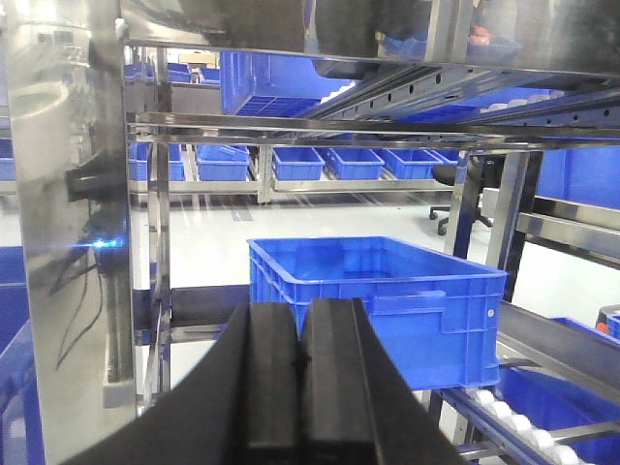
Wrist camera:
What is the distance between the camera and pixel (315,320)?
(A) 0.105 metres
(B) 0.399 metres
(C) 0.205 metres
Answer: A
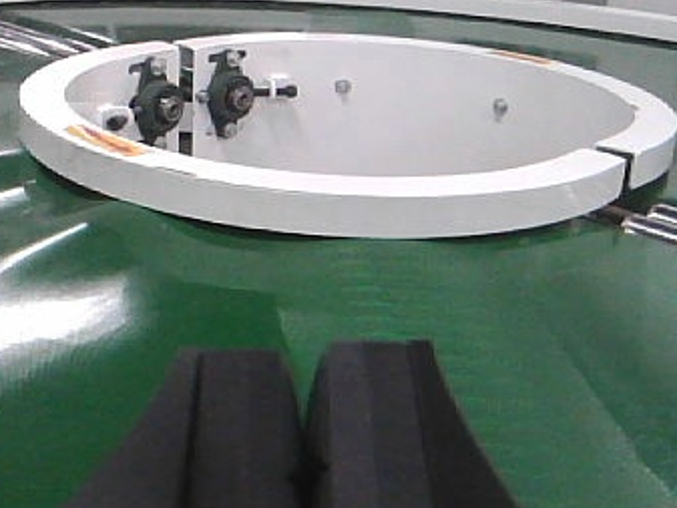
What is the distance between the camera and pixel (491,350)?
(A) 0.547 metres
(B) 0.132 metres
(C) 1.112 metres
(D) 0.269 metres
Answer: A
